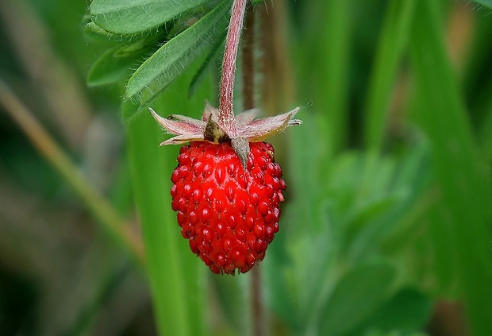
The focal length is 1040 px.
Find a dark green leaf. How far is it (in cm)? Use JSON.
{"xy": [206, 65], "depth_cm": 11.3}
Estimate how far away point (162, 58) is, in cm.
10.3
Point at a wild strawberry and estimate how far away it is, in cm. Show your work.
Location: (227, 187)
Edge pixels: (216, 109), (233, 272)
Span in pixels = sqrt((233 - 216)**2 + (272 - 109)**2) = 164 px
Real span ~ 1.7 cm
Depth = focal length * real span / span in pixels = 1040 * 1.7 / 164 = 10.8 cm
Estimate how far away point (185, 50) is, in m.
0.105
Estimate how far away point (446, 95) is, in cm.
14.5
